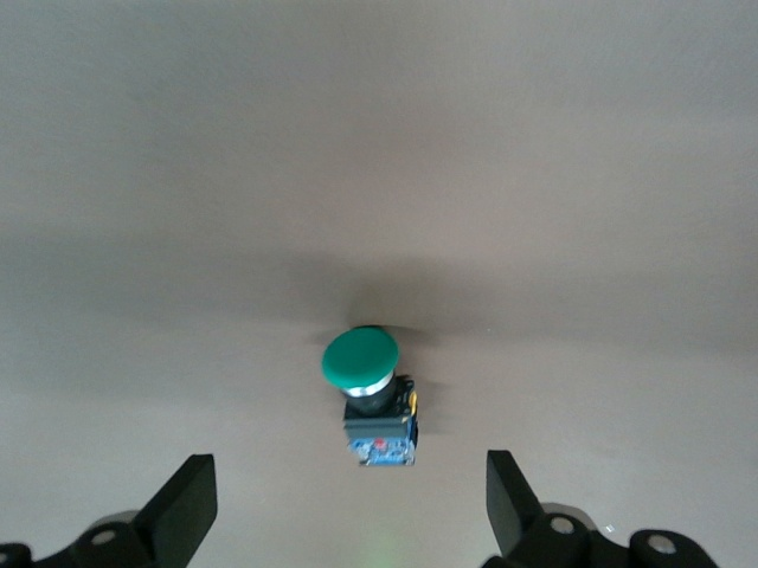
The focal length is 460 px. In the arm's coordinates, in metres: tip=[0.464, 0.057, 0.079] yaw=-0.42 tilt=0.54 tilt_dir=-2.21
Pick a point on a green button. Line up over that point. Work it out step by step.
Green button: at (364, 354)
Going straight down, the gripper lands at: (383, 313)
Error right in the picture ≈ -0.008 m
Error up in the picture ≈ -0.011 m
Picture right, in the arm's axes = (cos(yaw), sin(yaw)) = (cos(-0.42), sin(-0.42)) = (0.913, -0.408)
Picture up, in the arm's axes = (-sin(yaw), cos(yaw)) = (0.408, 0.913)
Move = error right · picture right + error up · picture up = -0.008 · (0.913, -0.408) + (-0.011) · (0.408, 0.913) = (-0.012, -0.007) m
New position = tip + move = (0.464, 0.057) + (-0.012, -0.007) = (0.452, 0.050) m
Distance to move = √((-0.012)² + (-0.007)²) = 0.014 m
Lined up before moving (within 0.02 m)? 0.014 < 0.02, so yes
